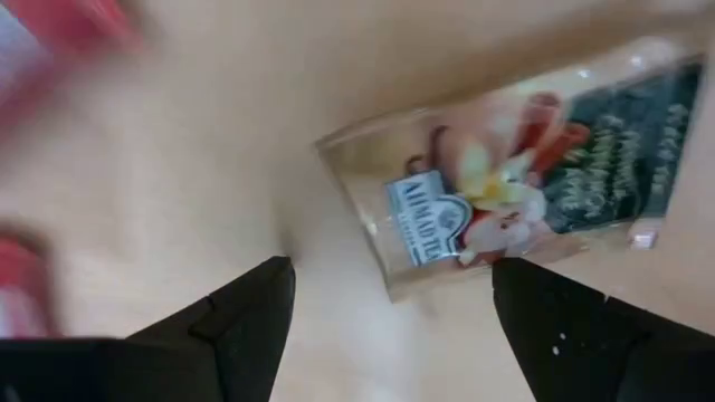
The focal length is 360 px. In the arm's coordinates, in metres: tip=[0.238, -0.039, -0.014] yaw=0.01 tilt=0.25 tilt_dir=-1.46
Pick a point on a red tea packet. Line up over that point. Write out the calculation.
Red tea packet: pixel (525, 183)
Where the gripper would land: (394, 263)
Error right in the picture ≈ 0.029 m
Error up in the picture ≈ 0.032 m
Picture right, in the arm's axes = (cos(yaw), sin(yaw)) = (cos(0.01), sin(0.01)) = (1.000, 0.010)
Picture up, in the arm's axes = (-sin(yaw), cos(yaw)) = (-0.010, 1.000)
Move = error right × picture right + error up × picture up = 0.029 × (1.000, 0.010) + 0.032 × (-0.010, 1.000) = (0.029, 0.032) m
Target = tip + move = (0.238, -0.039) + (0.029, 0.032) = (0.267, -0.007) m
Distance to move = √(0.029² + 0.032²) = 0.043 m
Lined up already (within 0.02 m)? 0.043 ≥ 0.02, so no
